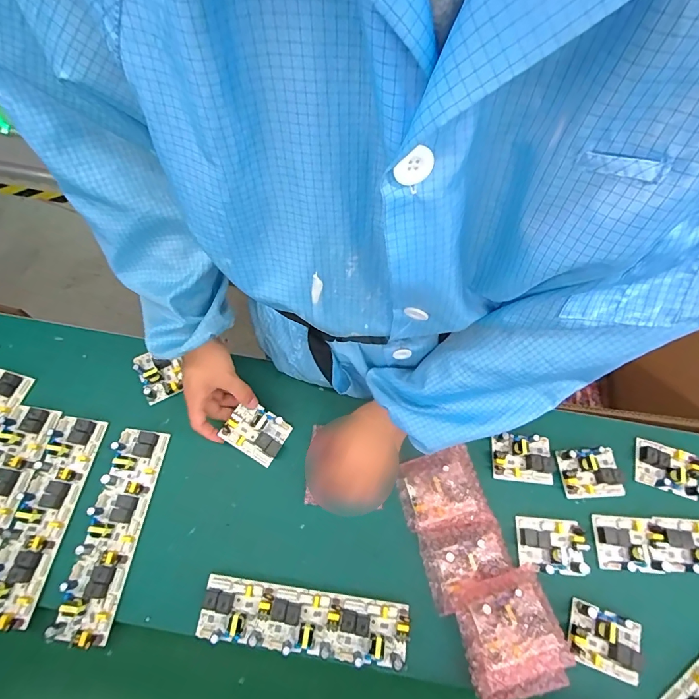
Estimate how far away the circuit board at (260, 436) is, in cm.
53.3
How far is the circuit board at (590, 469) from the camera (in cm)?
53.8
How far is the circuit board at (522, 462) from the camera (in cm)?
54.7
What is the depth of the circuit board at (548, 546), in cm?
50.2
